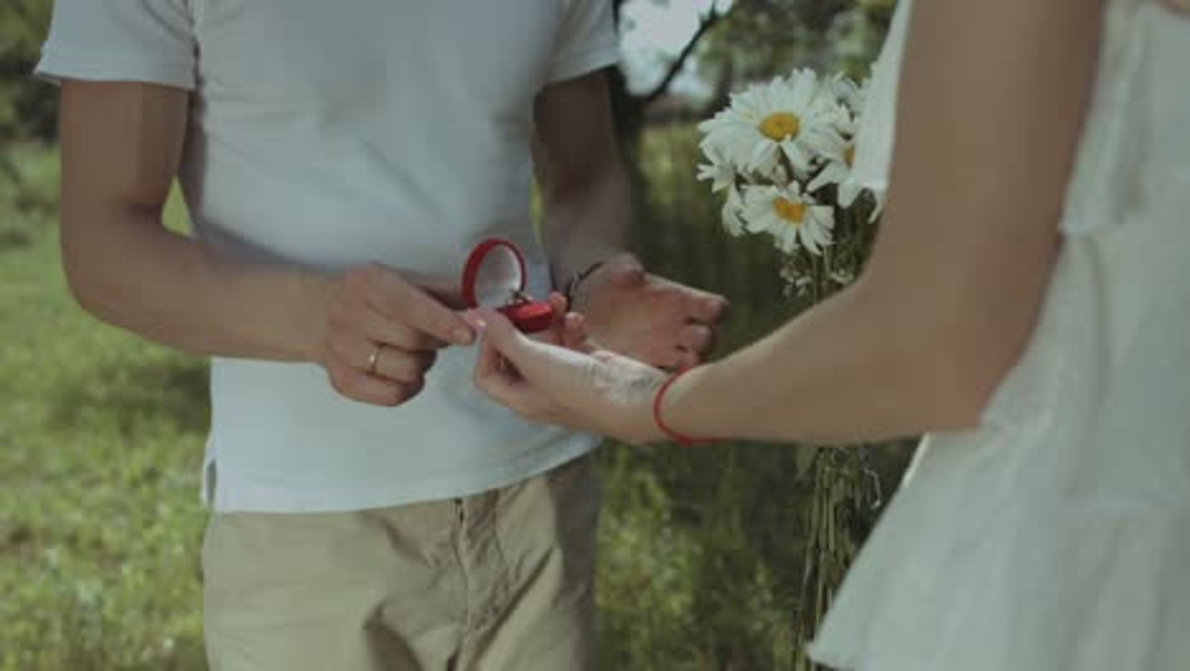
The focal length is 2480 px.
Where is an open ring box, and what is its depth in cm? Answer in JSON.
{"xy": [504, 285], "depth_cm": 210.7}
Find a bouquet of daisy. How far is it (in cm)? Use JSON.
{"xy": [794, 176], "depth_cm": 219.2}
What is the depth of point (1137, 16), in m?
1.58
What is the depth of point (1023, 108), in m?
1.54
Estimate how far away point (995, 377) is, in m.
1.62
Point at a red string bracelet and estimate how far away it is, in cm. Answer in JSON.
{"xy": [662, 420], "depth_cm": 180.2}
